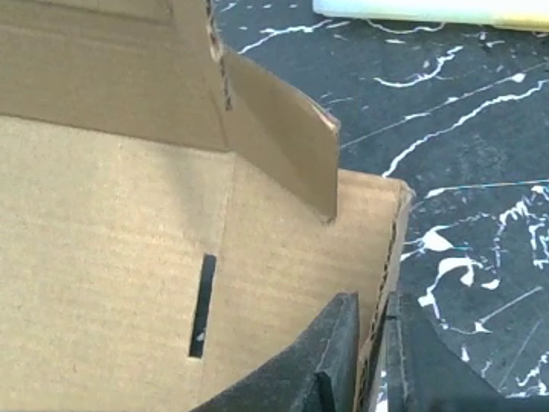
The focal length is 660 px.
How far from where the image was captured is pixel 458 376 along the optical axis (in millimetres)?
90

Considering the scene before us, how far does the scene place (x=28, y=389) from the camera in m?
0.199

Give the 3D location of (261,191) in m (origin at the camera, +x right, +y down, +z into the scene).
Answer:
(-0.003, -0.004, 0.172)

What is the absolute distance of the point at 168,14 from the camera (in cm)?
12.8

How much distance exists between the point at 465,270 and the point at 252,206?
0.087 m

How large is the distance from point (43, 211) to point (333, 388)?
122 mm

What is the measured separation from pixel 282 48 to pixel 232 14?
0.086 feet

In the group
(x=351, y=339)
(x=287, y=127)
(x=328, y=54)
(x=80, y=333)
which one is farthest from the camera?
(x=328, y=54)

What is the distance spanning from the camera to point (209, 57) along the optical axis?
0.448 feet

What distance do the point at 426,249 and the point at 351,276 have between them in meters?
0.066

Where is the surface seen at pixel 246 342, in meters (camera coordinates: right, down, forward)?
(-0.007, 0.037, 0.182)

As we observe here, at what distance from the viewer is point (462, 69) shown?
0.259m

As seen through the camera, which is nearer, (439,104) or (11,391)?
(11,391)

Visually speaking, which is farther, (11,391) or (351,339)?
(11,391)

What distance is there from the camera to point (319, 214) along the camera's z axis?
0.168 m

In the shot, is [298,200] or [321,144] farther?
[298,200]

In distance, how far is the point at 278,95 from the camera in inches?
5.49

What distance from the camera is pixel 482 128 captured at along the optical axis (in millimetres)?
246

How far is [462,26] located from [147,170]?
15.7 centimetres

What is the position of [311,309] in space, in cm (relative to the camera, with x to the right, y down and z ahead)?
(1.0, 2.7, 17.3)

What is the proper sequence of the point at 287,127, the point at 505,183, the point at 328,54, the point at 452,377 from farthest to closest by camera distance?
the point at 328,54 → the point at 505,183 → the point at 287,127 → the point at 452,377

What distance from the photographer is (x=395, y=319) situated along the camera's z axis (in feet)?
0.389
